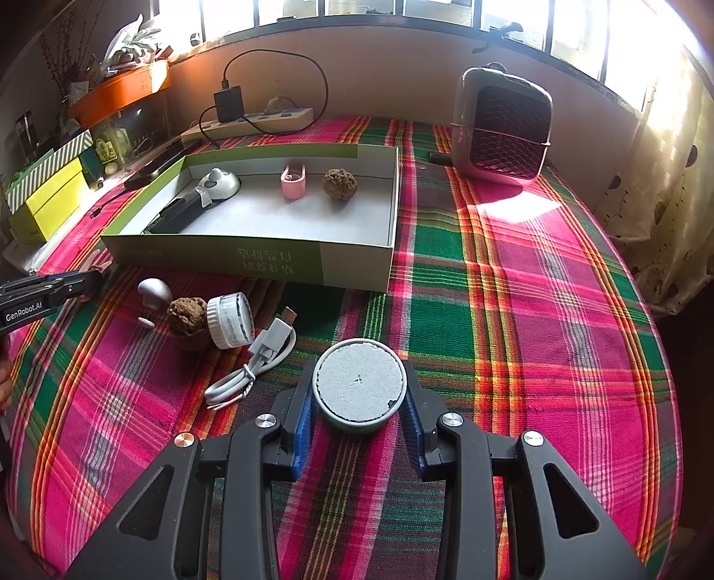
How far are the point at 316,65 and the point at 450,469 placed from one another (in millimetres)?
584

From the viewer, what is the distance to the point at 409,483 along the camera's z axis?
96 millimetres

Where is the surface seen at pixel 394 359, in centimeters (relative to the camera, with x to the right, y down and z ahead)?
(1.5, 2.3, 10.0)

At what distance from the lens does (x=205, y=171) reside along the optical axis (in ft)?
0.842

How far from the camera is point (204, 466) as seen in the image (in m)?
0.060

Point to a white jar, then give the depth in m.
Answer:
(230, 319), 0.119 m

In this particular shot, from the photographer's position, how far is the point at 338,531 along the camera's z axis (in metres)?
0.083

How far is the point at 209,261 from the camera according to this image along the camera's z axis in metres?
0.159

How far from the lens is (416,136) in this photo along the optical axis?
36.4cm

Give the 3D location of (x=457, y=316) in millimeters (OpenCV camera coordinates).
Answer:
(59, 10, 151)

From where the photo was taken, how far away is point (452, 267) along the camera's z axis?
176mm

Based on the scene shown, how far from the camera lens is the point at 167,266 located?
17.1 cm

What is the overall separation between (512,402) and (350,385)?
0.088m

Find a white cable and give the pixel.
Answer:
(255, 362)

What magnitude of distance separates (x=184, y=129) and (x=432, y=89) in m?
0.574

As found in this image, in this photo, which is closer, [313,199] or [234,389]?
[234,389]

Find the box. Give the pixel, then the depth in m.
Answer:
(214, 259), 0.158 m

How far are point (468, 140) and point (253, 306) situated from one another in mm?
256

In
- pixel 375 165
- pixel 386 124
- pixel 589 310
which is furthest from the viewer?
pixel 386 124
